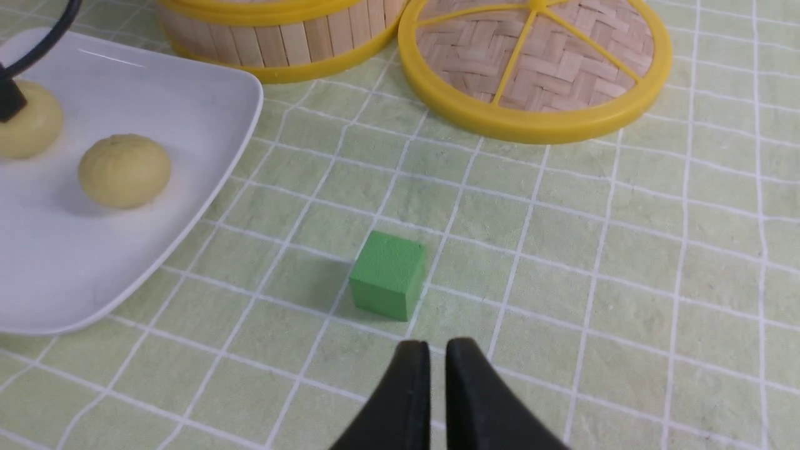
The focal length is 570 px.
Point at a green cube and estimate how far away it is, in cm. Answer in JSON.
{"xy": [387, 275], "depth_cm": 31.7}
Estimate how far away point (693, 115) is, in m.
0.450
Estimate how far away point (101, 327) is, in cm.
33.9
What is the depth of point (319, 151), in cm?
42.5
